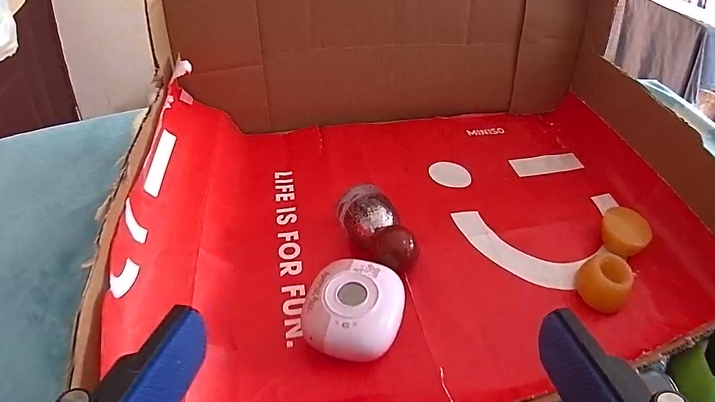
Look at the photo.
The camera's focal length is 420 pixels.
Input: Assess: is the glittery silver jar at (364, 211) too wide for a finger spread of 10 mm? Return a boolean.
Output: true
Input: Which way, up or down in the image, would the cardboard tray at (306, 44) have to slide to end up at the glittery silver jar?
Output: down
